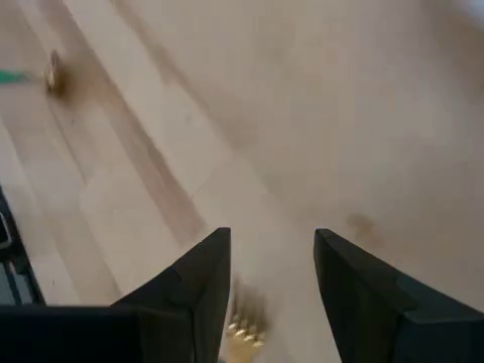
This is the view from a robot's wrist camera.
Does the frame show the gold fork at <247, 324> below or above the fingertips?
Below
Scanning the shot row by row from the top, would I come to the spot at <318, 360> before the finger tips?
No
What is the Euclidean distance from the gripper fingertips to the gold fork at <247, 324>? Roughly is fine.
Approx. 4 in
